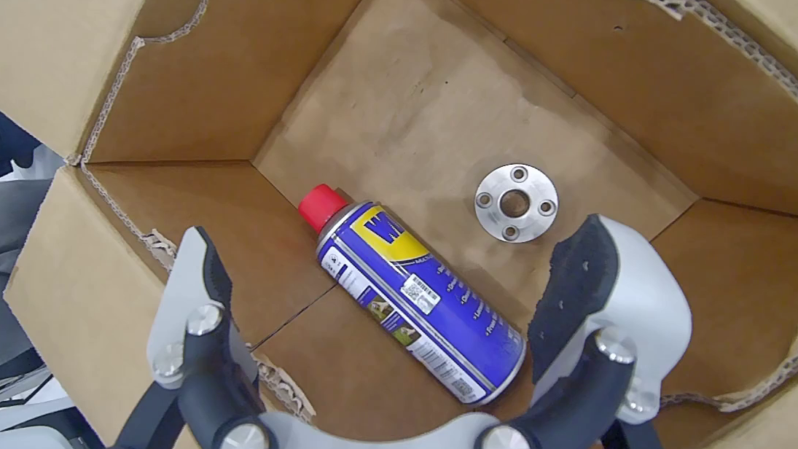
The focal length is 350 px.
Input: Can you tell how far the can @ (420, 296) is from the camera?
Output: 23.8 cm
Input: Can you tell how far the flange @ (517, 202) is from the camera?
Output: 25.0 cm
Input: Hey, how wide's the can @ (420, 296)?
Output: 6.3 cm
